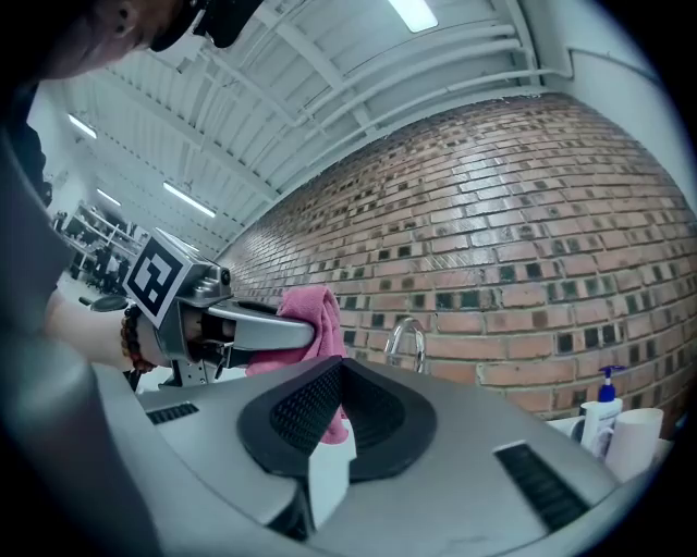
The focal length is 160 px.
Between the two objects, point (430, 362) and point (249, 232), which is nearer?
point (430, 362)

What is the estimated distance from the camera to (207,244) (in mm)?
4161

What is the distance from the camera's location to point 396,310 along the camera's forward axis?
1.579ft

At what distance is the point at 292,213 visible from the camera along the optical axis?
1.400 meters

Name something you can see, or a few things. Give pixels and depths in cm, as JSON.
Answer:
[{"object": "faucet", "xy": [420, 345], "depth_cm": 32.4}, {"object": "cloth", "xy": [326, 319], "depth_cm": 16.7}]

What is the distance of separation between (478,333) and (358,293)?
0.394 m

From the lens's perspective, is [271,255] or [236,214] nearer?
[271,255]

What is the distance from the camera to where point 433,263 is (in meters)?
0.467

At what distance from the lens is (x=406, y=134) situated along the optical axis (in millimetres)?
882

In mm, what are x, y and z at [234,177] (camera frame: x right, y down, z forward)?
(-1716, -1562, 2100)

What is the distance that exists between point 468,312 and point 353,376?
1.355ft

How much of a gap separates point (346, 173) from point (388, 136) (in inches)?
17.83

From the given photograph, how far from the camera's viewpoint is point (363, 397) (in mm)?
80

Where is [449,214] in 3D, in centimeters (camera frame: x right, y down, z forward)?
(36.7, -21.3, 49.2)

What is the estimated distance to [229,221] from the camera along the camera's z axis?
3.206 meters

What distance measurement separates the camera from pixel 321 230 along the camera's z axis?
949mm

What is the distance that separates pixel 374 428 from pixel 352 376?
32 mm

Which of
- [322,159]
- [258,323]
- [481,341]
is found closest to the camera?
[258,323]
